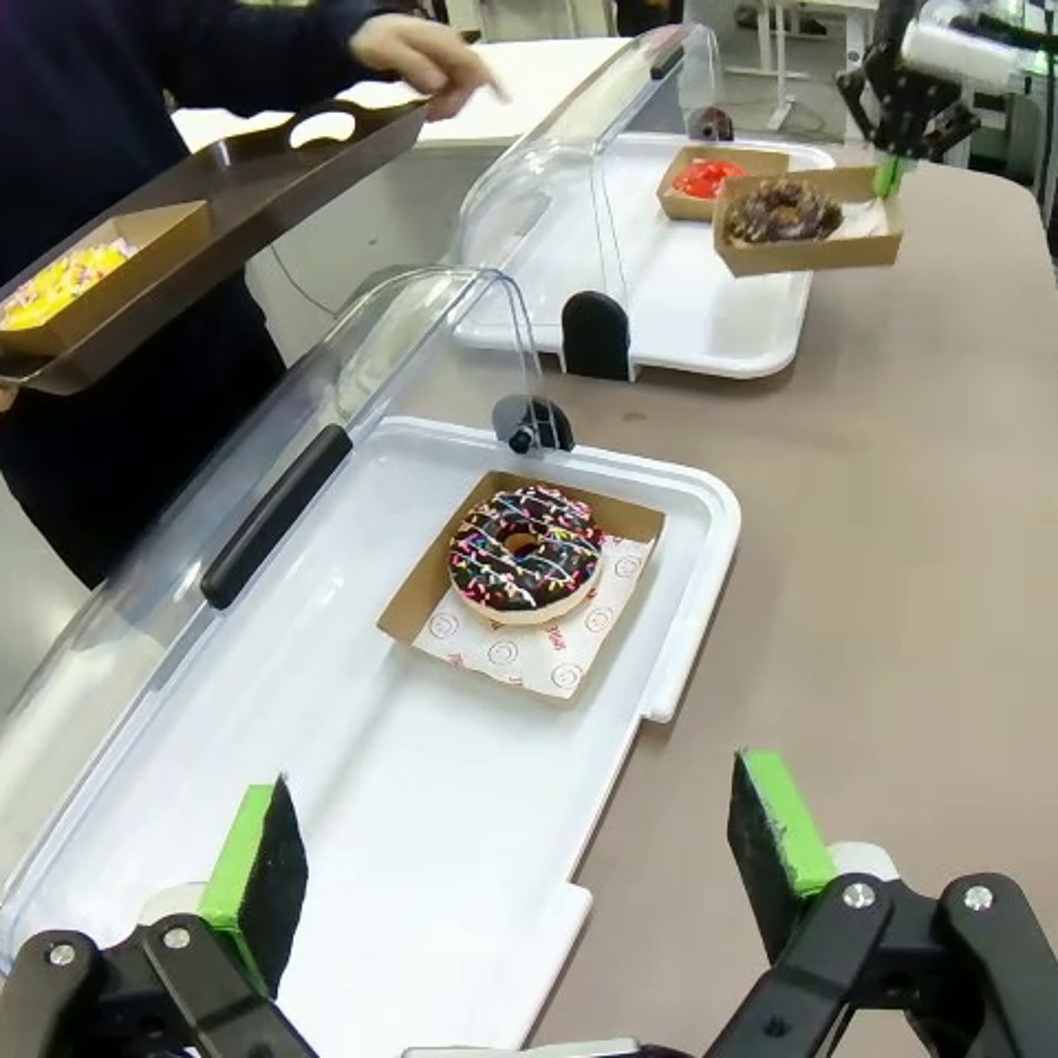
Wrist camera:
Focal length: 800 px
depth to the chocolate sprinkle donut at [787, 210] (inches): 22.0
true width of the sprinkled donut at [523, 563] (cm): 9.1
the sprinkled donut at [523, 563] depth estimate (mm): 470
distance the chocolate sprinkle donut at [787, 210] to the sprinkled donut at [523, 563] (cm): 35.5
